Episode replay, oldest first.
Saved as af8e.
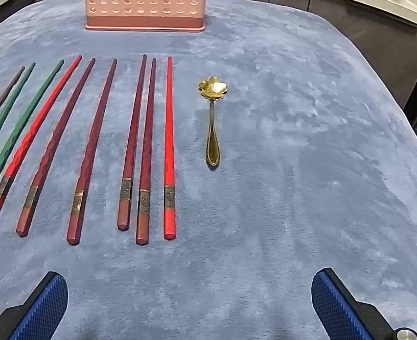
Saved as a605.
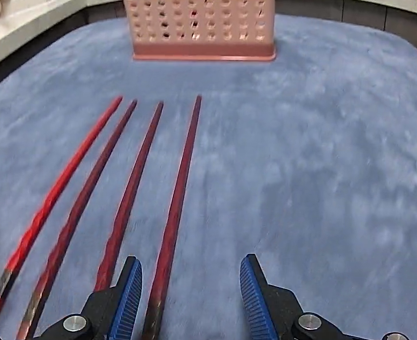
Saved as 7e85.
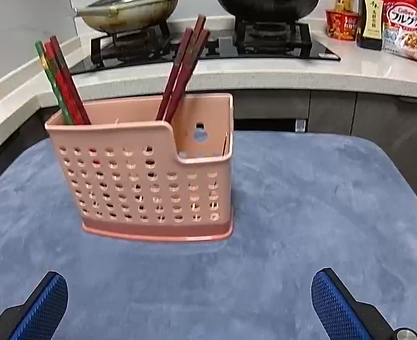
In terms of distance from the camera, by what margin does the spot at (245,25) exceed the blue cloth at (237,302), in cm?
53.9cm.
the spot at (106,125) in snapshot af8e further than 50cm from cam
No.
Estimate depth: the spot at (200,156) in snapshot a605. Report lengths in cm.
22.6cm.
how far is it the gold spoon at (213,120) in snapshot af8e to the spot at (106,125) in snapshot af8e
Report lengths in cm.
9.6cm.
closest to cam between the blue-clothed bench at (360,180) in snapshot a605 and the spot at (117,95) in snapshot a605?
The blue-clothed bench at (360,180) in snapshot a605.
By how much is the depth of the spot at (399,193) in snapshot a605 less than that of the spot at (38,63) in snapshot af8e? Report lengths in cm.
14.3cm.
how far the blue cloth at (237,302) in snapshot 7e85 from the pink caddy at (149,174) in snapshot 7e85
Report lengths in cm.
14.8cm.
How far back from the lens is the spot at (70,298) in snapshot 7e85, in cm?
26.9cm.
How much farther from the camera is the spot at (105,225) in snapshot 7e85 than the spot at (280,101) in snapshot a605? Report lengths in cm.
6.1cm.
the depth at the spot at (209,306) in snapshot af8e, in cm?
16.0cm.
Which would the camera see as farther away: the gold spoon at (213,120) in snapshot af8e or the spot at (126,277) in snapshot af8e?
The gold spoon at (213,120) in snapshot af8e.
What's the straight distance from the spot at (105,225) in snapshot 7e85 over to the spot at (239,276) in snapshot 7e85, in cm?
16.5cm.
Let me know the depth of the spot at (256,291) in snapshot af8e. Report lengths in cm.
17.0cm.
